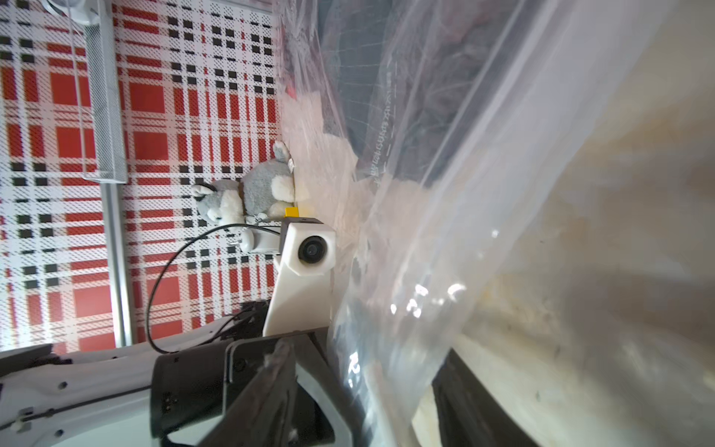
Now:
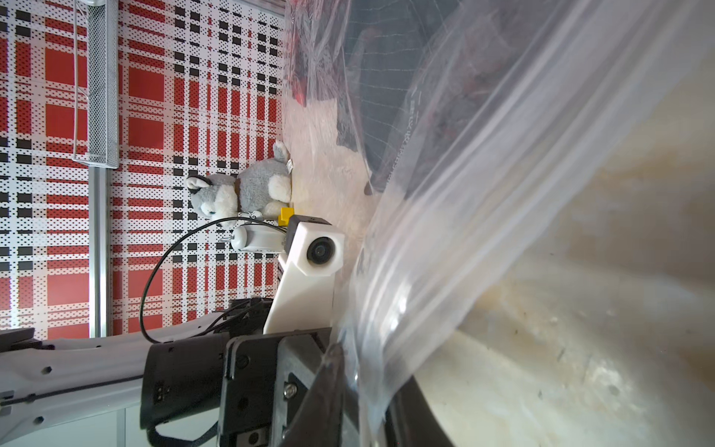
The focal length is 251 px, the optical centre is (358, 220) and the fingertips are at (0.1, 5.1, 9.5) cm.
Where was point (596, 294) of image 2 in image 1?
[592, 283]
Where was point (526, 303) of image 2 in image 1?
[518, 297]
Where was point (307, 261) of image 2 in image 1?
[299, 261]
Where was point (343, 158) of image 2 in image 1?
[333, 148]
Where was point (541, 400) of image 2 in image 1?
[538, 402]
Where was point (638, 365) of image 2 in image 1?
[642, 362]
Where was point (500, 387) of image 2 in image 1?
[497, 390]
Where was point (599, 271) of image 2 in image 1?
[594, 257]
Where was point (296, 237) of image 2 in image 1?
[287, 238]
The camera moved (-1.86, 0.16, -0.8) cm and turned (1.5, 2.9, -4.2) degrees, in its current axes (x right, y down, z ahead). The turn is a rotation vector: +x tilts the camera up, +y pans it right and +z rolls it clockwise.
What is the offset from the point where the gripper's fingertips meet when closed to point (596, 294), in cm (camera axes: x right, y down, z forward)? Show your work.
In image 1: (592, 283)
Lens distortion: small
Corrected for the turn = (592, 283) rotated by (-1.5, -2.9, 4.2) degrees = (566, 303)
Shift in x = 566 - 596 = -30 px
Pixels from centre = 566 - 358 = 208 px
Depth = (focal length × move right - pixels from centre × move ahead) / shift = (251 × (-1.86) - 208 × (-0.8)) / (-30) = (-466.86 - (-166.4)) / (-30) = -300.46 / (-30) = 10.0 cm
Right of the camera = (x - centre x) × depth / focal length = (596 - 358) × 10.0 / 251 = 9.5 cm
Down from the camera = (y - centre y) × depth / focal length = (294 - 220) × 10.0 / 251 = 2.9 cm
From the fingertips = (right, down, depth) - fingertips = (9.5, 2.9, 10.0) - (0.1, 5.1, 9.5) = (9.4, -2.2, 0.5) cm
Between the fingers? no
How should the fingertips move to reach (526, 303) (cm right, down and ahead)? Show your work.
In image 1: (518, 297)
Lens distortion: small
Corrected for the turn = (518, 297) rotated by (-1.5, -2.9, 4.2) degrees = (496, 313)
Shift in x = 496 - 526 = -30 px
Pixels from centre = 496 - 358 = 138 px
Depth = (focal length × move right - pixels from centre × move ahead) / shift = (251 × (-1.86) - 138 × (-0.8)) / (-30) = (-466.86 - (-110.4)) / (-30) = -356.46 / (-30) = 11.9 cm
Right of the camera ≈ 8.0 cm
Down from the camera ≈ 3.7 cm
From the fingertips = (right, down, depth) - fingertips = (8.0, 3.7, 11.9) - (0.1, 5.1, 9.5) = (7.9, -1.4, 2.4) cm
Between the fingers? no
